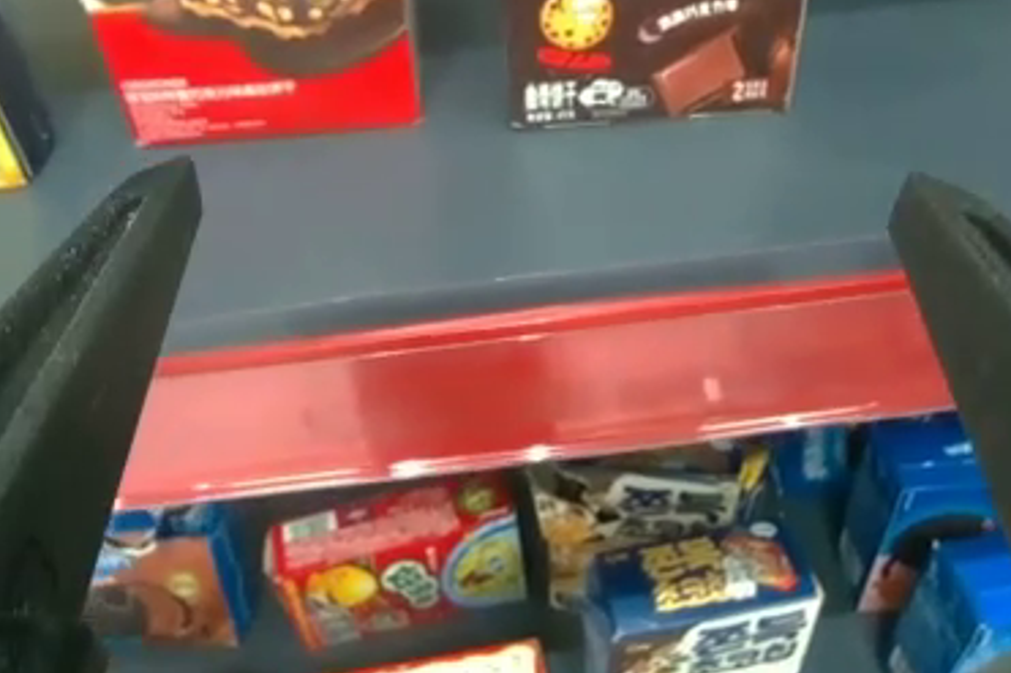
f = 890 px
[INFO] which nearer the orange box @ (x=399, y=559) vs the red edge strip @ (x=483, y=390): the red edge strip
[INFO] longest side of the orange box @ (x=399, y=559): 15.4 centimeters
